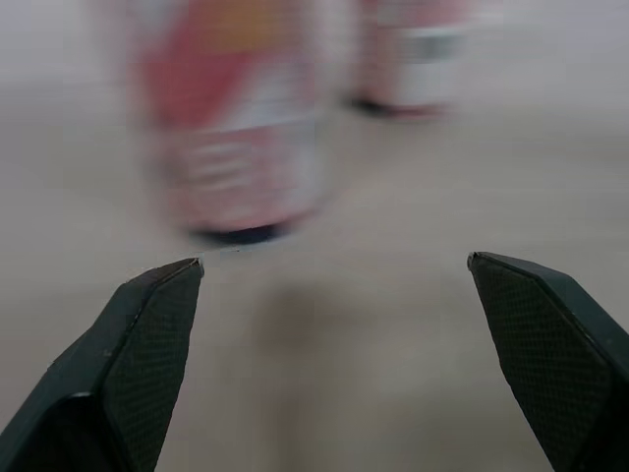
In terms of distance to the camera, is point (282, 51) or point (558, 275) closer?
point (558, 275)

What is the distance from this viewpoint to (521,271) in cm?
8.0

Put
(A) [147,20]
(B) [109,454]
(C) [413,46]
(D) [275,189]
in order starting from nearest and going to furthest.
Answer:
1. (B) [109,454]
2. (A) [147,20]
3. (D) [275,189]
4. (C) [413,46]

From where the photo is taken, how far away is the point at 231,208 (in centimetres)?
14.7

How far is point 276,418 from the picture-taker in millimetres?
99

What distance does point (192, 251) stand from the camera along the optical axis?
0.507 feet

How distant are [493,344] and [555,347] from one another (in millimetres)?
26

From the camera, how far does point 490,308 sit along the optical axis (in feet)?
0.30

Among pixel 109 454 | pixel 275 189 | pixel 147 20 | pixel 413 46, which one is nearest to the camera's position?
pixel 109 454

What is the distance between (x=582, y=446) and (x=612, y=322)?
0.02 metres

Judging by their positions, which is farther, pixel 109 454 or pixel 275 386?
pixel 275 386

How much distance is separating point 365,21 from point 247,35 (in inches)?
4.77

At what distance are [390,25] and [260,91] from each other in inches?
4.90

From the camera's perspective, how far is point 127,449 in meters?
0.06

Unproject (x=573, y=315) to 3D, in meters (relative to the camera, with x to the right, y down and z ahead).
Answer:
(0.044, 0.014, 0.065)

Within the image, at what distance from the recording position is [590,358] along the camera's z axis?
61 millimetres

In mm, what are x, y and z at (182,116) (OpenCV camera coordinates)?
(-42, -36, 120)

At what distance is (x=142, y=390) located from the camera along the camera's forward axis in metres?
0.07

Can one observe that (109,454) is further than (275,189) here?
No

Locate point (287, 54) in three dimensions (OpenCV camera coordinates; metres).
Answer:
(-0.009, -0.054, 0.116)

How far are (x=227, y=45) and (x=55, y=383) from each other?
91mm

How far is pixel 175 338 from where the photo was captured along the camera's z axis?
8.2 centimetres

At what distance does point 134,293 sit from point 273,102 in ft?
0.25
